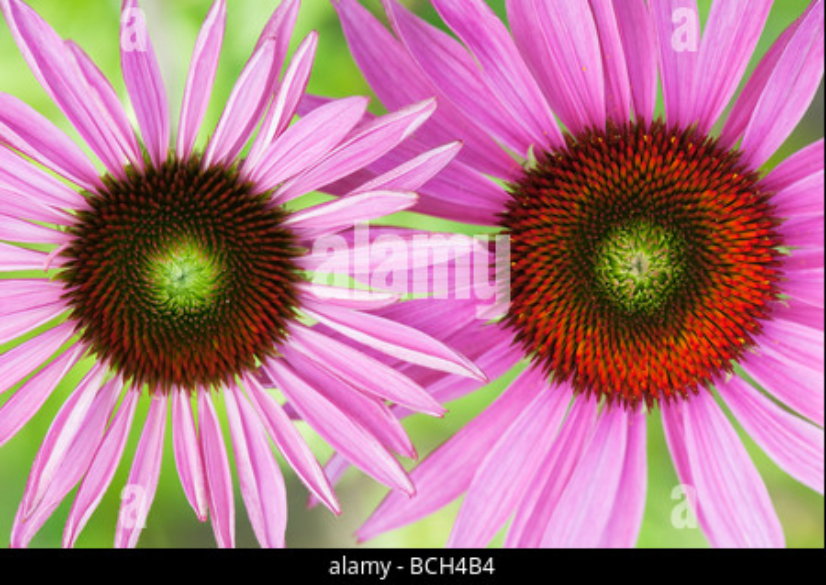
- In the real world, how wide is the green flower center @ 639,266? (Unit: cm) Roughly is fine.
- 1 cm
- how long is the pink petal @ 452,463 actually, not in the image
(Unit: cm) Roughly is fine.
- 3 cm
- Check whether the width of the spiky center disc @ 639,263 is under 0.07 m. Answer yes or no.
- yes
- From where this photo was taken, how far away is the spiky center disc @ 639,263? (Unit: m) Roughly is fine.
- 0.14 m
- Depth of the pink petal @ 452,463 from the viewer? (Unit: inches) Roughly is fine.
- 6 in
